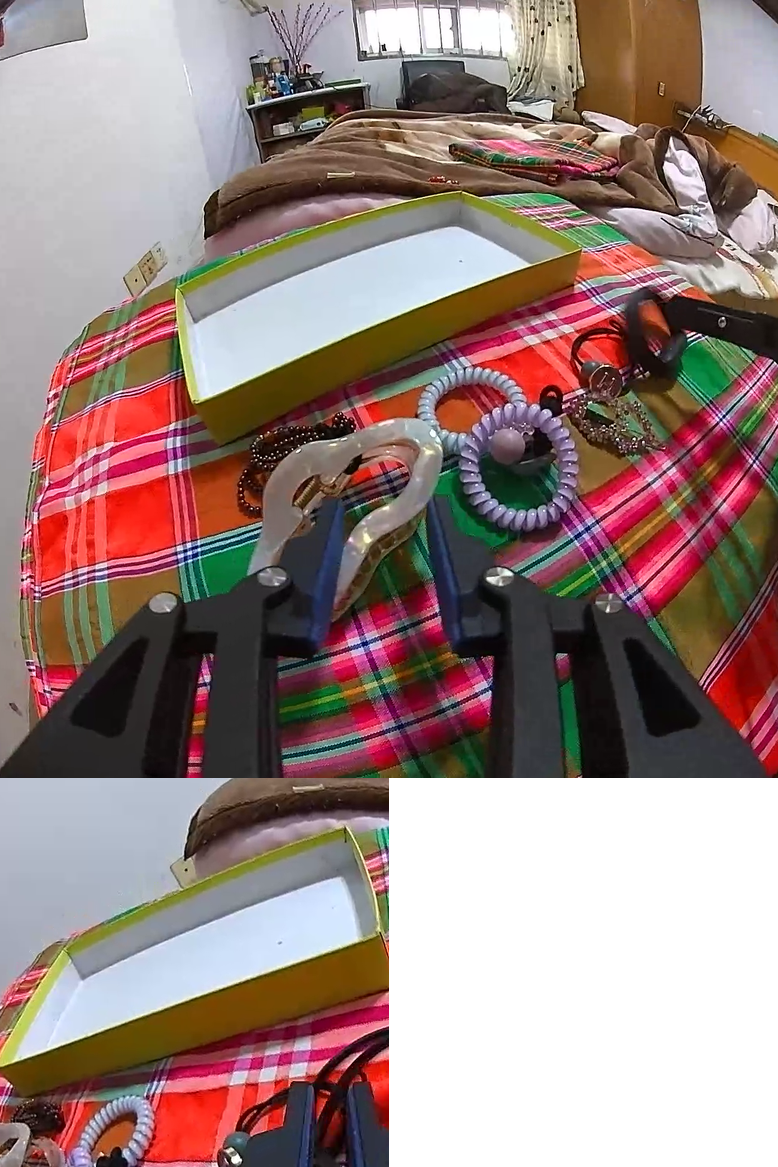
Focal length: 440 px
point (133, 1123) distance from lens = 23.1 centimetres
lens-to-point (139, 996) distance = 32.7 centimetres
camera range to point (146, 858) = 127.9 centimetres
